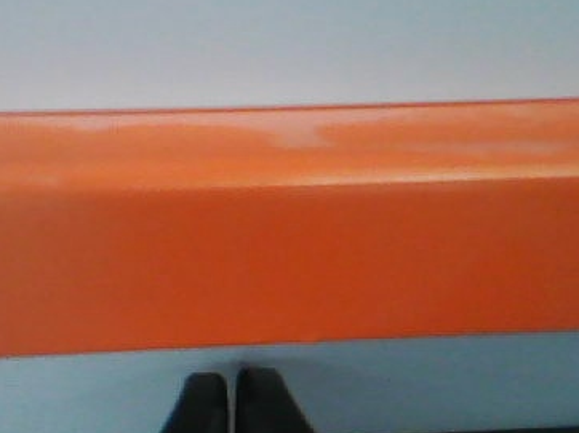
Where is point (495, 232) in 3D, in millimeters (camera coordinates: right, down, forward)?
(24, 2, 97)

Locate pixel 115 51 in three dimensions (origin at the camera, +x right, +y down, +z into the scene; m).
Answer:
(-0.023, -0.021, 0.101)

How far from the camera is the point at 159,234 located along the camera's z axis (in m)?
0.092

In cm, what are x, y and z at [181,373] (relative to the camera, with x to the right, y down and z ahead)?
(-1.7, 2.5, 12.6)

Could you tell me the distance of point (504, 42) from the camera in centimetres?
10.9

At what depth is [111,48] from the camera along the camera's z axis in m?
0.101

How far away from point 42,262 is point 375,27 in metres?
0.052

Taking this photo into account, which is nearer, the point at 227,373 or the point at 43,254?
the point at 43,254

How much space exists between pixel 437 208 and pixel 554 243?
0.050 ft

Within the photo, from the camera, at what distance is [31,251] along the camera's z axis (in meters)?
0.088

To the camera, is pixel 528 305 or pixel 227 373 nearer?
pixel 528 305

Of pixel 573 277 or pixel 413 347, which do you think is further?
pixel 413 347

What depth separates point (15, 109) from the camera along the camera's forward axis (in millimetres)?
103

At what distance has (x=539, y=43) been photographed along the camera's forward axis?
0.359 ft

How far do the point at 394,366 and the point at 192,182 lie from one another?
2.17 inches

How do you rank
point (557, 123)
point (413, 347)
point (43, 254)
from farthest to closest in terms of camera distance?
point (413, 347)
point (557, 123)
point (43, 254)

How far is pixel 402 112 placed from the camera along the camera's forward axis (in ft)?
0.358

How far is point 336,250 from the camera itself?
9.5cm

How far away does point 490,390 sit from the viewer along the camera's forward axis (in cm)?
13.6

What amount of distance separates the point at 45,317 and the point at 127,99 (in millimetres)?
31

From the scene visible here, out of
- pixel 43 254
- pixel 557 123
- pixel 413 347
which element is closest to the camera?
pixel 43 254

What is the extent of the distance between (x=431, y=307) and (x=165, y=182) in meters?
0.036
